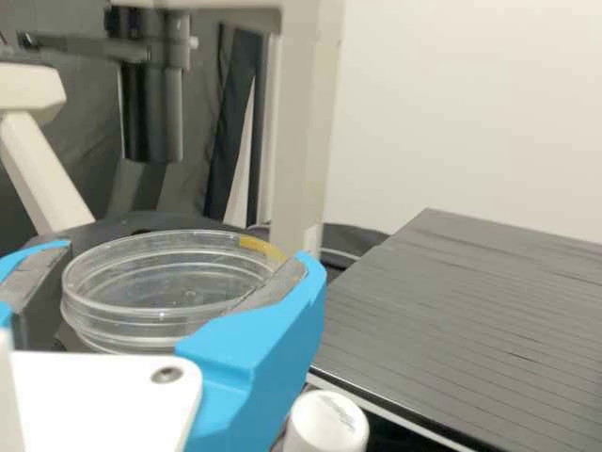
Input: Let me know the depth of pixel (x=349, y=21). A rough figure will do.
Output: 1001 mm.
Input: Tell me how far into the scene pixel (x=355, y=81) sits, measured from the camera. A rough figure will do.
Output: 1024 mm.
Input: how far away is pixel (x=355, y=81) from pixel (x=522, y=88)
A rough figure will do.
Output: 363 mm.
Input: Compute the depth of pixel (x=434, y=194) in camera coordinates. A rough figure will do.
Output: 995 mm.
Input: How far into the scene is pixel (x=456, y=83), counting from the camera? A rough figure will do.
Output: 921 mm.
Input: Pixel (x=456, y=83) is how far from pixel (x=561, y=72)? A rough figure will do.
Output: 194 mm.
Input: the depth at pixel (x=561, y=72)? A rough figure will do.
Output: 827 mm.
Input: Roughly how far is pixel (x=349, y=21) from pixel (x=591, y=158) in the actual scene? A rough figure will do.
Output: 596 mm.
